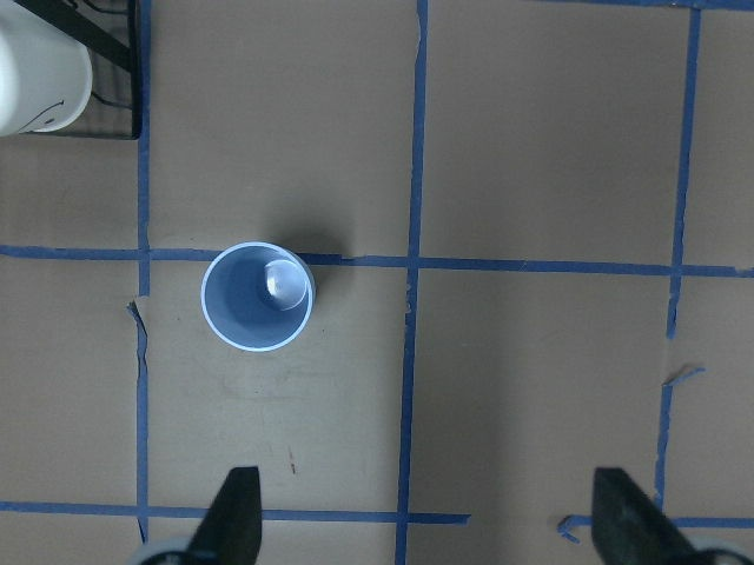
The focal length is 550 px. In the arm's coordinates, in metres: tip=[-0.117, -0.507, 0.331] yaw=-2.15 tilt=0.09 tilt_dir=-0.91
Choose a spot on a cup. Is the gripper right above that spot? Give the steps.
Cup: at (257, 285)
Going straight down, the gripper lands at: (386, 338)
Error right in the picture ≈ -0.114 m
Error up in the picture ≈ 0.051 m
Picture right, in the arm's axes = (cos(yaw), sin(yaw)) = (cos(-2.15), sin(-2.15)) = (-0.547, -0.837)
Picture up, in the arm's axes = (-sin(yaw), cos(yaw)) = (0.837, -0.547)
Move = error right × picture right + error up × picture up = -0.114 × (-0.547, -0.837) + 0.051 × (0.837, -0.547) = (0.105, 0.068) m
New position = tip + move = (-0.117, -0.507) + (0.105, 0.068) = (-0.012, -0.439) m
Distance to move = √(0.105² + 0.068²) = 0.125 m
Lined up (within 0.02 m)? 0.125 ≥ 0.02, so no
